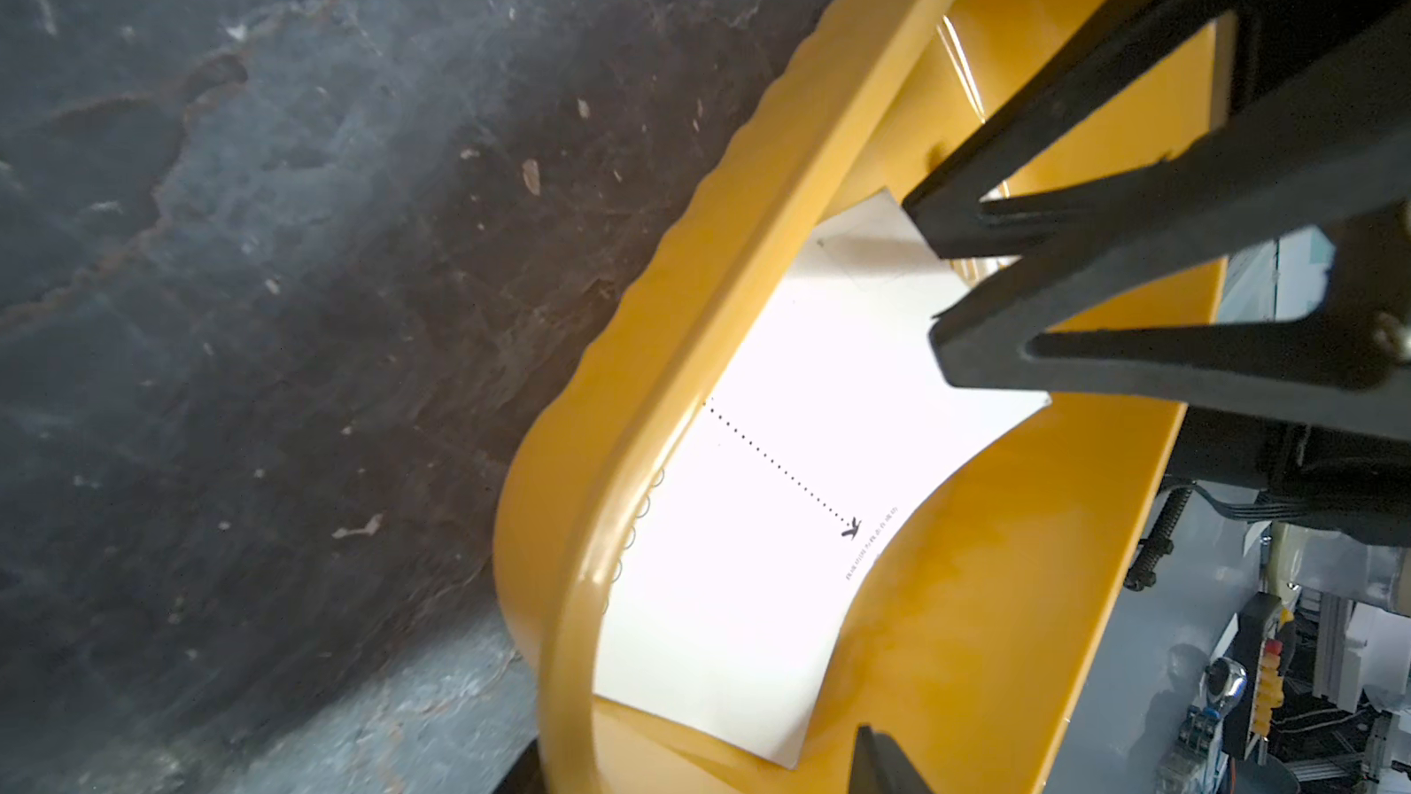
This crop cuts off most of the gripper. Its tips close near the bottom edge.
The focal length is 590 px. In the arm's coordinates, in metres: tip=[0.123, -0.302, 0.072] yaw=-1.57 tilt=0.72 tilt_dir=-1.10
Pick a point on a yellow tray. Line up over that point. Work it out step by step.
Yellow tray: pixel (991, 569)
Spot straight below the gripper: (559, 633)
Offset right in the picture ≈ 0.128 m
Offset up in the picture ≈ -0.005 m (measured parallel to the ground, though from here the point appears above the landing spot)
Picture right, in the arm's axes = (cos(yaw), sin(yaw)) = (cos(-1.57), sin(-1.57)) = (0.001, -1.000)
Picture up, in the arm's axes = (-sin(yaw), cos(yaw)) = (1.000, 0.001)
Move = offset right · picture right + offset up · picture up = 0.128 · (0.001, -1.000) + (-0.005) · (1.000, 0.001) = (-0.005, -0.128) m
Target = tip + move = (0.123, -0.302) + (-0.005, -0.128) = (0.118, -0.430) m
Length of the move = √((-0.005)² + (-0.128)²) = 0.128 m
Lined up already (within 0.02 m)? 0.128 ≥ 0.02, so no
